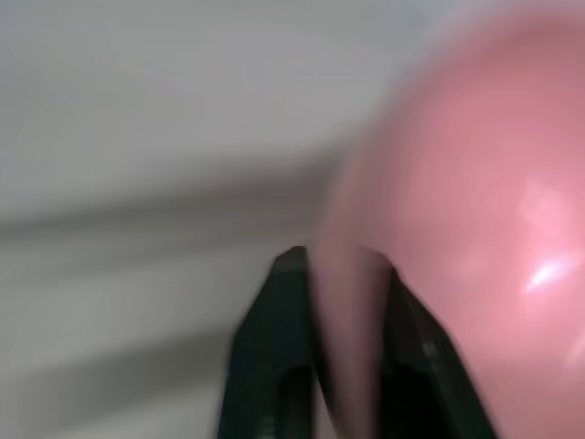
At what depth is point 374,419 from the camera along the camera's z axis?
0.222 ft

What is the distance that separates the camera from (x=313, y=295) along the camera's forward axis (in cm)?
6.9

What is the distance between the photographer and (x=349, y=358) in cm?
6.6

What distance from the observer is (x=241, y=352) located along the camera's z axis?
0.200 feet

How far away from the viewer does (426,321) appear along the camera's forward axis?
0.220 ft

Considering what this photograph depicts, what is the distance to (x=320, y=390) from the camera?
6.3cm

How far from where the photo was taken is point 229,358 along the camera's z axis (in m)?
0.06

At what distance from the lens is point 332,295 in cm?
7.3
